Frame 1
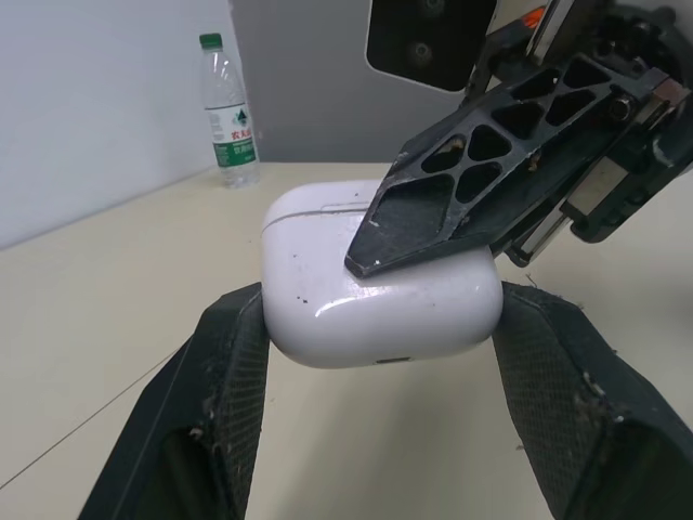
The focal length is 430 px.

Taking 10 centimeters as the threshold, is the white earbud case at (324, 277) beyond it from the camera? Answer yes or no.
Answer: No
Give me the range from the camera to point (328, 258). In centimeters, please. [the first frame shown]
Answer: 8.8 centimeters
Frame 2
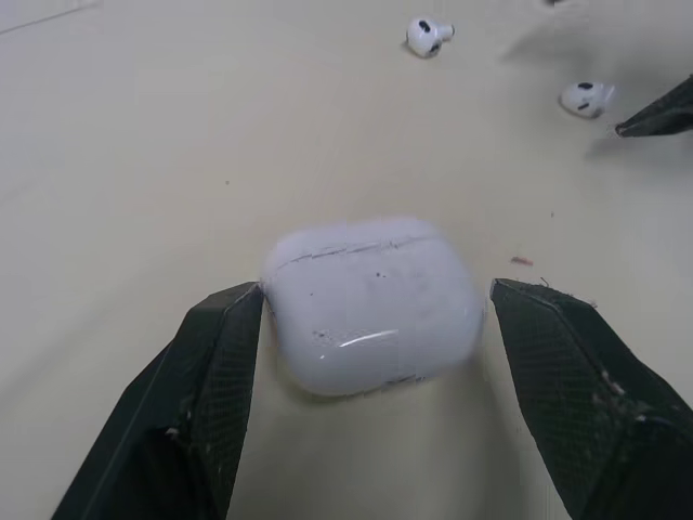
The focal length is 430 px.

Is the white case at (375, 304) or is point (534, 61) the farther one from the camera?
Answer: Point (534, 61)
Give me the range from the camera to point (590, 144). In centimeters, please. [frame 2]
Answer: 17.6 centimeters
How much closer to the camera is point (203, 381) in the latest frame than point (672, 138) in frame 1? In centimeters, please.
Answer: 3.6 centimeters
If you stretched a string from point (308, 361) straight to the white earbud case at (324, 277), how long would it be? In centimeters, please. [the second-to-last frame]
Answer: 1.7 centimeters
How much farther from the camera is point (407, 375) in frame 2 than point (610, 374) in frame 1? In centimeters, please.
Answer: 3.2 centimeters
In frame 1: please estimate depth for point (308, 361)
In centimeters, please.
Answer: 8.5 centimeters
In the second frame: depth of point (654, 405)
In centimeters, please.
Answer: 5.9 centimeters
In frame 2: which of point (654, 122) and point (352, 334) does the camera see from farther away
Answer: Point (654, 122)
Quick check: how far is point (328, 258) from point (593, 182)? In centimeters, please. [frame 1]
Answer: 7.4 centimeters
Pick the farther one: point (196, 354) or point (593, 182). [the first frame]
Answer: Point (593, 182)
